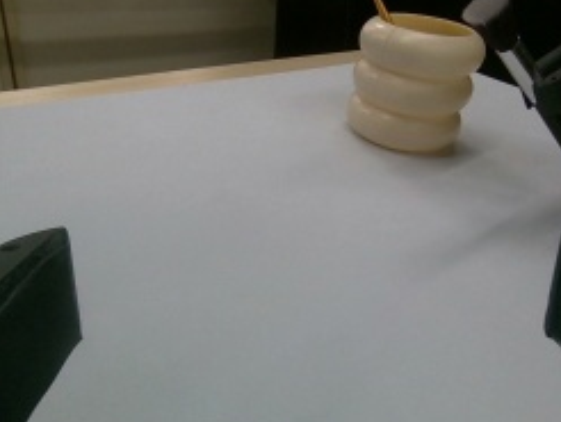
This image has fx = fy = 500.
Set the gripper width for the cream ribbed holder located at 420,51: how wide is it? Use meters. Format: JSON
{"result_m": 0.097}

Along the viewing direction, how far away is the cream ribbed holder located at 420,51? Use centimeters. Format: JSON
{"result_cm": 37.6}

